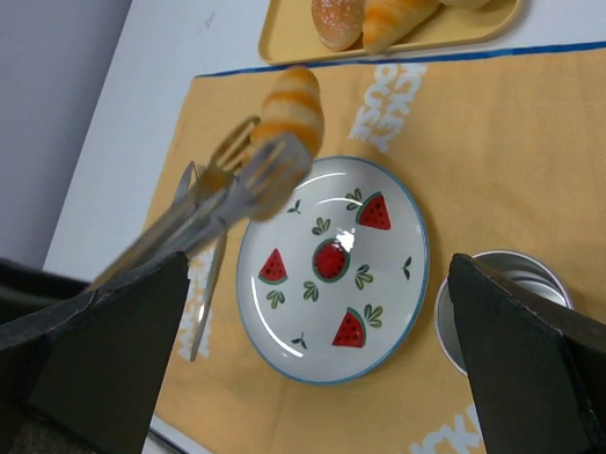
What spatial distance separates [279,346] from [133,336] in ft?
1.070

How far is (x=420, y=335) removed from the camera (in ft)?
1.182

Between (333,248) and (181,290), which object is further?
(333,248)

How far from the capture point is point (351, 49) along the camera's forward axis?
0.464 meters

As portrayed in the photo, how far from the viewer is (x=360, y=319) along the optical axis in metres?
0.388

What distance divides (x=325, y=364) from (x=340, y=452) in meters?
0.071

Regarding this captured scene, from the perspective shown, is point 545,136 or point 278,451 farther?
point 278,451

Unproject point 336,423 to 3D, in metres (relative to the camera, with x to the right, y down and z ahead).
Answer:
(0.029, 0.166, 0.389)

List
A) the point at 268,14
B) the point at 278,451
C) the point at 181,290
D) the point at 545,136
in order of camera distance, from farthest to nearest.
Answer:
the point at 268,14 → the point at 278,451 → the point at 545,136 → the point at 181,290

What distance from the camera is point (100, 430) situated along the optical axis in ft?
0.334

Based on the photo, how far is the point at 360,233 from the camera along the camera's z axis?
40.8 cm

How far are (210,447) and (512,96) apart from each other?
434mm

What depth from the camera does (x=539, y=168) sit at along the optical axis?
0.331 meters

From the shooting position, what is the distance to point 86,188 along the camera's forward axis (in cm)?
74.8

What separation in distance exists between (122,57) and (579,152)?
0.732m

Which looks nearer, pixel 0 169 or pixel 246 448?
pixel 246 448

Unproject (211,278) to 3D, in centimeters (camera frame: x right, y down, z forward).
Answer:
(-10.1, 5.7, 51.9)

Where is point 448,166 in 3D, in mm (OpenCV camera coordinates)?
(123, -51, 375)

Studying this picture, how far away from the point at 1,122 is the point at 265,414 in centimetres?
63.3

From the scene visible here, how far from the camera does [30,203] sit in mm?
784

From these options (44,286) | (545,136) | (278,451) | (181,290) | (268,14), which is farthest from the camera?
(268,14)

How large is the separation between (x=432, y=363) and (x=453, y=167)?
0.521 ft

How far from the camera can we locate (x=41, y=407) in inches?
3.25
